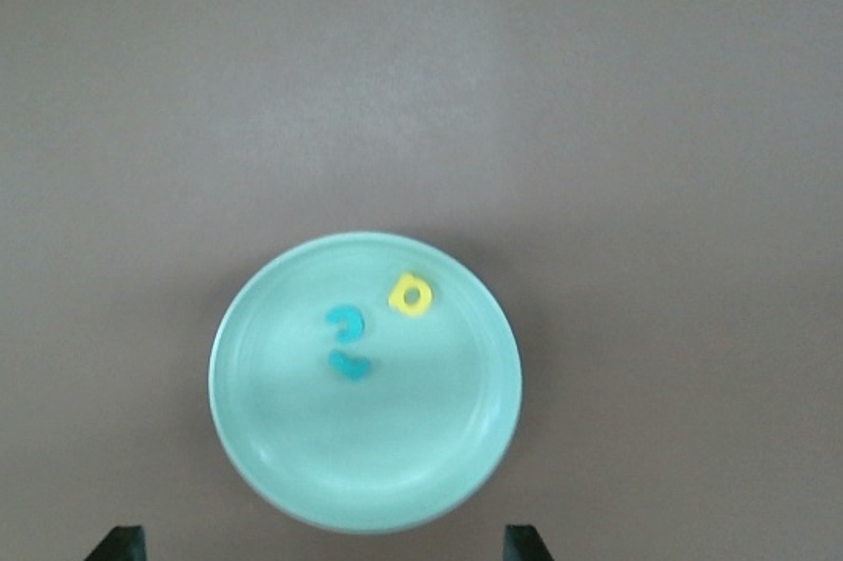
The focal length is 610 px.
Suppose you drive the end effector forward by 10 centimetres. Would you still come up short of the green plate near [439, 428]? Answer yes or no.
Yes.
State the lateral offset of the green plate near [439, 428] with respect to the gripper tips. Reply in plain English.
It comes to 5.9 centimetres to the right.
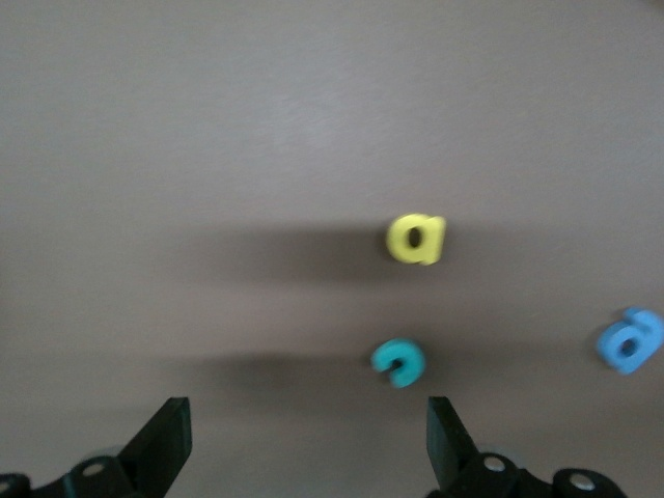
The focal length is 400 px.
Suppose you drive the end effector forward by 2 centimetres. Would you still come up short of the blue looped letter near [630, 338]? Answer yes or no.
Yes.
State the lateral offset of the blue looped letter near [630, 338] with respect to the gripper tips. Reply in plain English.
It comes to 17.0 centimetres to the right.
